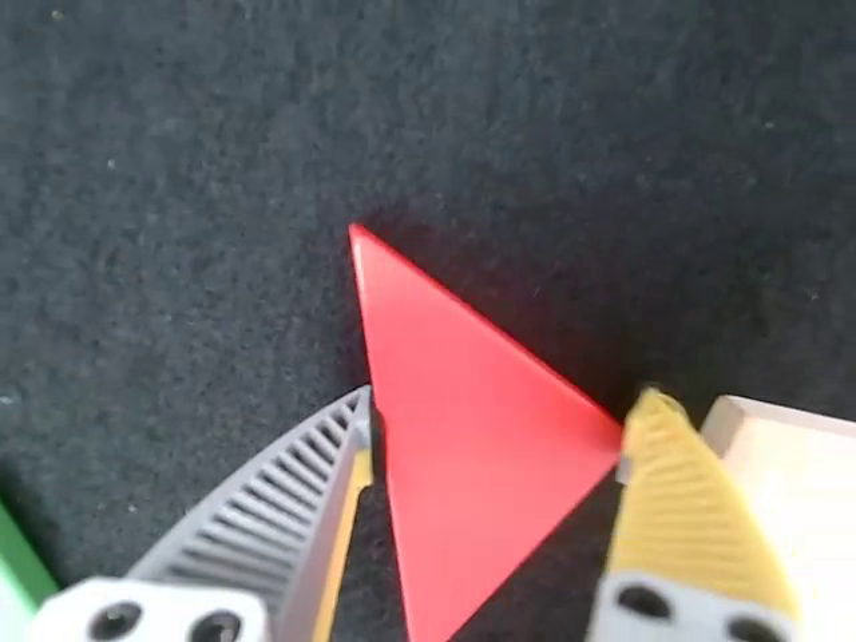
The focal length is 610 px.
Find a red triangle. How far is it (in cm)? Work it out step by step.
Position in the image: (468, 415)
Endpoints: (383, 435), (595, 402)
Apparent size = √((595 − 383)² + (435 − 402)²) = 215 px
True size ≈ 4.0 cm
Distance from the camera = focal length × true size ÷ apparent size = 610 × 4.0 ÷ 215 = 11.3 cm
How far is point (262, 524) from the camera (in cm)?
8.8
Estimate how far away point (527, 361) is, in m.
0.11
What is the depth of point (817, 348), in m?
0.11
